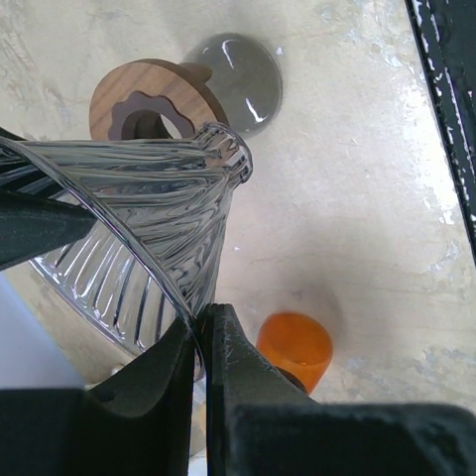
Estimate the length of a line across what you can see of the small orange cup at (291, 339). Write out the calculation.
Real span ≈ 8.8 cm
Edges: (265, 319), (326, 368)
Span in the image = √((326 - 265)² + (368 - 319)²) = 78 px
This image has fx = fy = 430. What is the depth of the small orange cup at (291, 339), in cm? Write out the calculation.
Distance = focal length · real span / span in the image = 430 · 8.8 / 78 = 48.5 cm
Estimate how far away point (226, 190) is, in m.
0.173
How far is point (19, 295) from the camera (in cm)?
74.4
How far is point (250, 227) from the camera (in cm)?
45.3
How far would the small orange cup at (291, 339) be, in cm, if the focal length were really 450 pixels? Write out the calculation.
Distance = focal length · real span / span in the image = 450 · 8.8 / 78 = 50.8 cm
